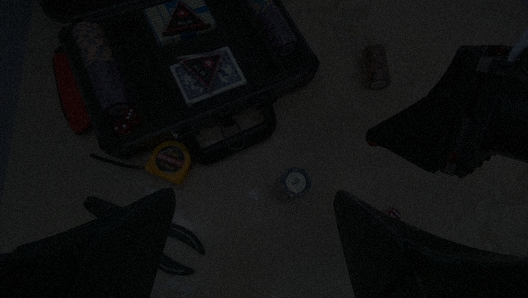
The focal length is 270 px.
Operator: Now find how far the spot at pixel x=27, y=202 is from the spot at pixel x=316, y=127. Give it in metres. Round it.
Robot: 0.43 metres.
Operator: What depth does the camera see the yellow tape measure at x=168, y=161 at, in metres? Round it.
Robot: 0.38 metres.
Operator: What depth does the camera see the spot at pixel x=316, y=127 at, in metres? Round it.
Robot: 0.44 metres.
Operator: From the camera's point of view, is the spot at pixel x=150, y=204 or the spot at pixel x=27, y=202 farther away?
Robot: The spot at pixel x=27, y=202.
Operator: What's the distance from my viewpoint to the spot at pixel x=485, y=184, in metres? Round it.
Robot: 0.45 metres.
